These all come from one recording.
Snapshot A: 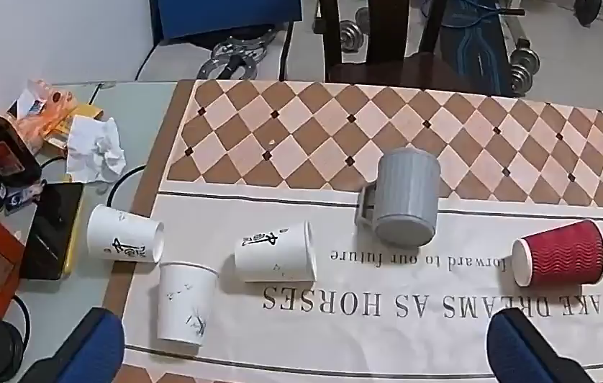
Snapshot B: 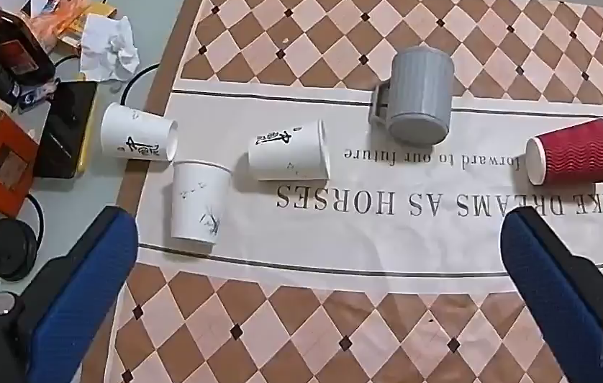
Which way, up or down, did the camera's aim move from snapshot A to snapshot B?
Down
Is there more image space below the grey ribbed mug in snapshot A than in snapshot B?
No
